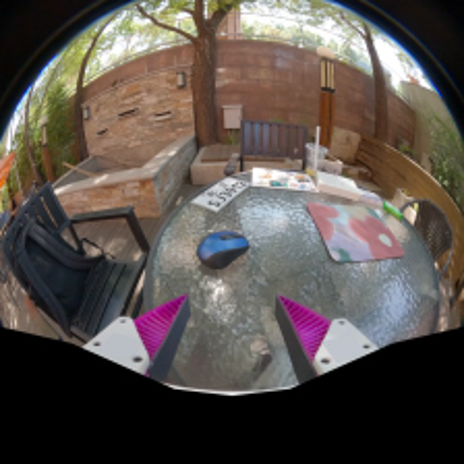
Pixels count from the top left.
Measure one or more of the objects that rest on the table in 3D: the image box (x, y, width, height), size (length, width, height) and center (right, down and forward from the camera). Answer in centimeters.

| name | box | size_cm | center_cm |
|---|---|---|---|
| blue computer mouse | [197, 230, 52, 39] | [8.1, 5.0, 3.4] | [-1.5, 3.1, 30.3] |

